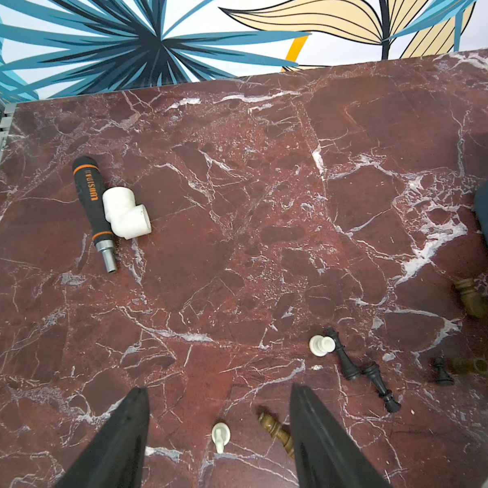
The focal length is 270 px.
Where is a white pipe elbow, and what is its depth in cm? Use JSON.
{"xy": [128, 217], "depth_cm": 32.3}
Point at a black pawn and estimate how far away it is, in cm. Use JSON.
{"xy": [372, 373], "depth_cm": 26.4}
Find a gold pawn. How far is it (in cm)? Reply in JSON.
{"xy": [272, 425], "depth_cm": 25.8}
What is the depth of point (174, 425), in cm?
27.4
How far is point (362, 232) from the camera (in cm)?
32.8
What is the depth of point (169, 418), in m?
0.276
